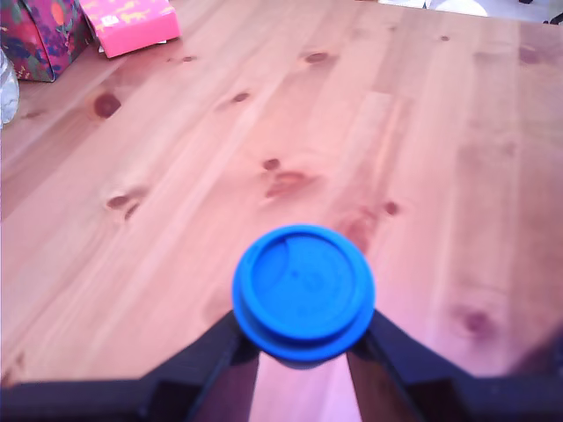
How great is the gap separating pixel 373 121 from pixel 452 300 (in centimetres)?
18.7

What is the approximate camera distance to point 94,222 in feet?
1.020

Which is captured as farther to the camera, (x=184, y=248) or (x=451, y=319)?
(x=184, y=248)

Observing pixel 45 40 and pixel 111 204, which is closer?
pixel 111 204

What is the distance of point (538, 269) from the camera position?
272 millimetres

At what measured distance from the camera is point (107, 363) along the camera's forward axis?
0.796 ft

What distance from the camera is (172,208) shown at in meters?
0.317

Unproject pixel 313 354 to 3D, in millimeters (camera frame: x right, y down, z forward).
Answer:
(7, 32, 91)

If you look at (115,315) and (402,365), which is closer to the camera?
(402,365)

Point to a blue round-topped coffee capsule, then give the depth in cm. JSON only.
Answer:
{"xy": [303, 293], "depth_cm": 9.6}

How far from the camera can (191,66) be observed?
44.6 centimetres

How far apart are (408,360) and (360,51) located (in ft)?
1.426

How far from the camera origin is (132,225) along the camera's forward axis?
308 mm

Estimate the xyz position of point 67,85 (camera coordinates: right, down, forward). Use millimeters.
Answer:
(-234, -139, 430)

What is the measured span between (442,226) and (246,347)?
0.236 meters

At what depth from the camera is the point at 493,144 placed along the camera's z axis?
35.1cm

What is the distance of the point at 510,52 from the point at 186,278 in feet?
1.392

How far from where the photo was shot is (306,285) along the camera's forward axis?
0.097 metres
